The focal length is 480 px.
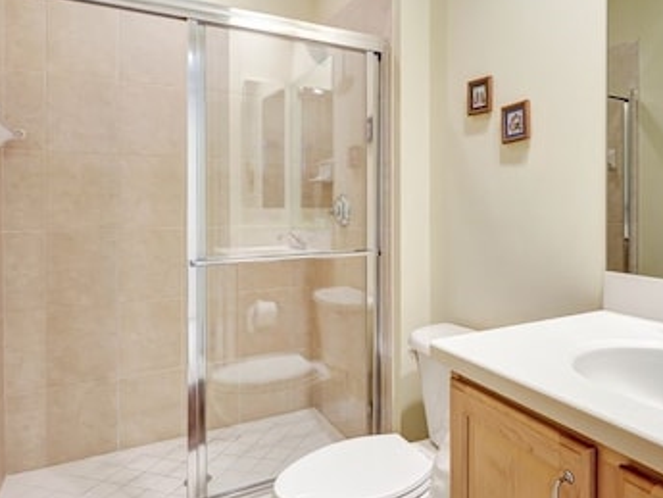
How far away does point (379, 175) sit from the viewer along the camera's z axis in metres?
2.02

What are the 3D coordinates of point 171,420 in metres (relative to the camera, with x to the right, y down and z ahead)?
(-0.71, 0.80, 2.58)

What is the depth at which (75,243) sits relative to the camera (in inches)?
94.9

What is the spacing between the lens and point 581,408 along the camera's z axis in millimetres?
654

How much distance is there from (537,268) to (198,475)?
55.1 inches

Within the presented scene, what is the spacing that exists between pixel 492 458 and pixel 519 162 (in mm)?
932

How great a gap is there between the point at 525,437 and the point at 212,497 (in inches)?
57.5

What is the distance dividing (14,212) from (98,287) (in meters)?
0.45

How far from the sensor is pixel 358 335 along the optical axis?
2.15 meters

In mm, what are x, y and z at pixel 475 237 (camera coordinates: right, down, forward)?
(538, -42, 1699)

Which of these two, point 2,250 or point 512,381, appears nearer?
point 512,381

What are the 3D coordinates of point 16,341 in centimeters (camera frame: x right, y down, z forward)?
(-128, 37, 237)

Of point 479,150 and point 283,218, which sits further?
point 283,218

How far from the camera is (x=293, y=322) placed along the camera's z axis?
2.23m

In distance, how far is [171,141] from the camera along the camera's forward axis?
8.16ft

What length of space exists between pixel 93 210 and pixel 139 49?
776 millimetres

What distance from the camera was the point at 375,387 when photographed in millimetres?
2125

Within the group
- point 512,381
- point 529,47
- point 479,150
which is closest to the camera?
point 512,381

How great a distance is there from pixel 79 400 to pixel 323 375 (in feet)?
3.56

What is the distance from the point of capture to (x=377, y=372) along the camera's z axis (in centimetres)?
211

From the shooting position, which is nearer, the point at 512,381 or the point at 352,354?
the point at 512,381

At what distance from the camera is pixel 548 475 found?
0.74 metres

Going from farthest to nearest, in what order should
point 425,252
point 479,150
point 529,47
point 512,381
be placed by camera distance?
point 425,252 > point 479,150 > point 529,47 > point 512,381
